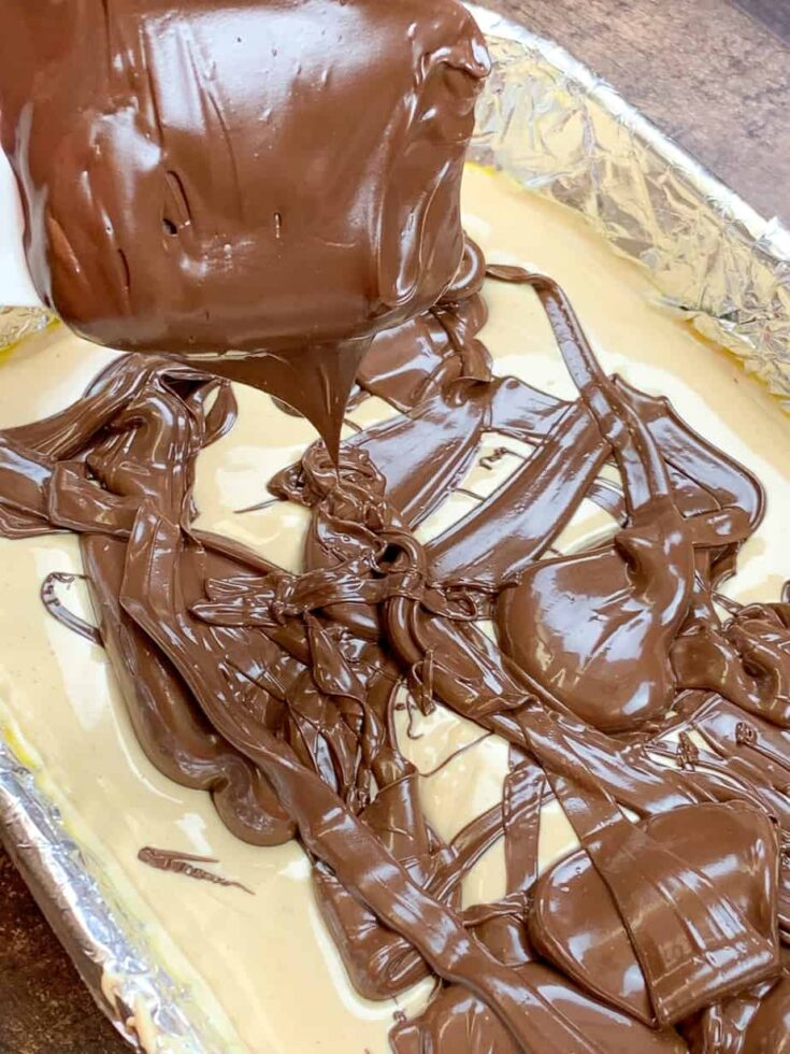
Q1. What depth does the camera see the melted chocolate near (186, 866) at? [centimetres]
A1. It's 45.9 centimetres away.

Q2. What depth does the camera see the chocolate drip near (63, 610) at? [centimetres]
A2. It's 48.9 centimetres away.

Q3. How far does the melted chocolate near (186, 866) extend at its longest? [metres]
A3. It measures roughly 0.035 metres.

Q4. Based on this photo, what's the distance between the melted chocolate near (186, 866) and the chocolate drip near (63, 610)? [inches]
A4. About 3.5 inches, straight-line.

